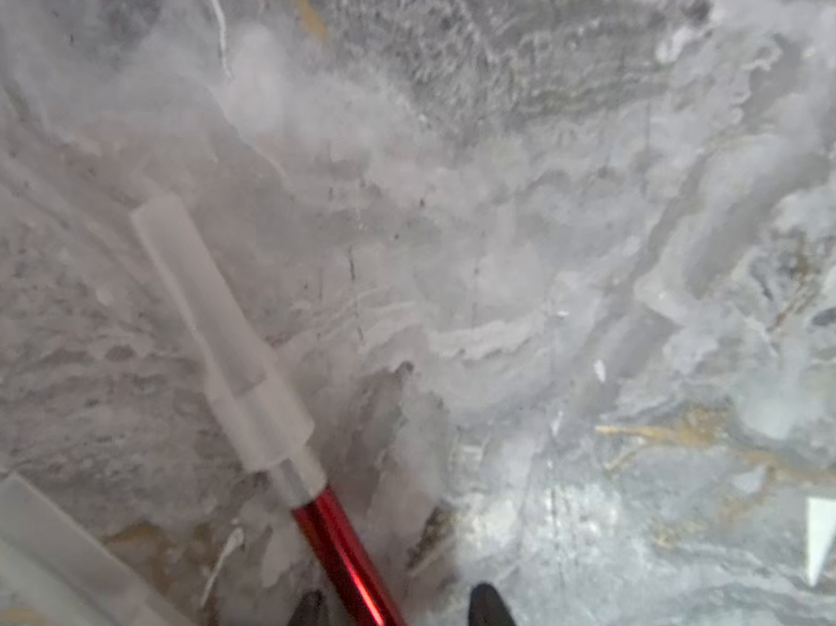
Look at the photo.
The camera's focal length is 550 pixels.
Query: If something were placed exactly halfway between the marble and the whitish translucent protective cap at 83,588, would it appear to the left of the marble?
Result: yes
Query: If the photo is revealed on screen with a downward wipe, which of the whitish translucent protective cap at 83,588 or the marble shows up first?
Result: the marble
Query: In a mirrored, selfie-style preview of this shot, which way from the marble is the whitish translucent protective cap at 83,588: right or left?
Result: right
Query: If you slide a sheet of paper up over the printed photo from its bottom edge, which of the marble or the whitish translucent protective cap at 83,588 gets hidden first?
Result: the whitish translucent protective cap
